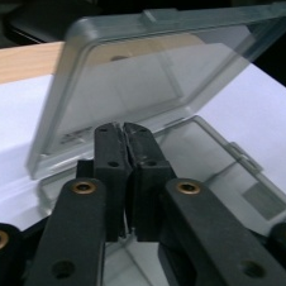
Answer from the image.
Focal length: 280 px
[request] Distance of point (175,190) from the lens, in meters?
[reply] ~0.076 m.
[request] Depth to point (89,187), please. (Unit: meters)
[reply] ~0.074 m.
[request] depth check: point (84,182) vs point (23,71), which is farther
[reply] Point (23,71).
